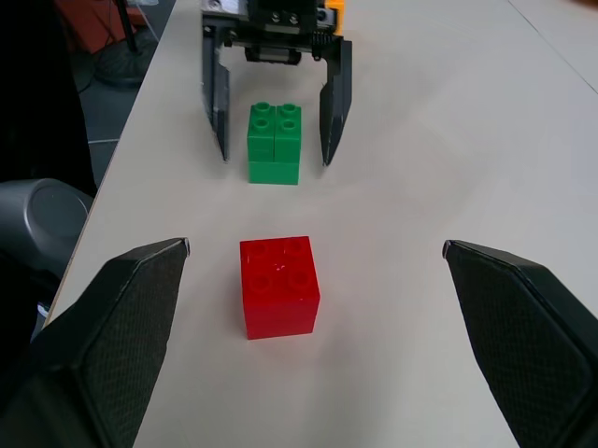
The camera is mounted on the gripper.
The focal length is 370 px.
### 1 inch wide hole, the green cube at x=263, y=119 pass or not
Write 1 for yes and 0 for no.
1

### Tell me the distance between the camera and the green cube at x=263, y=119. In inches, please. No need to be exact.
8 inches

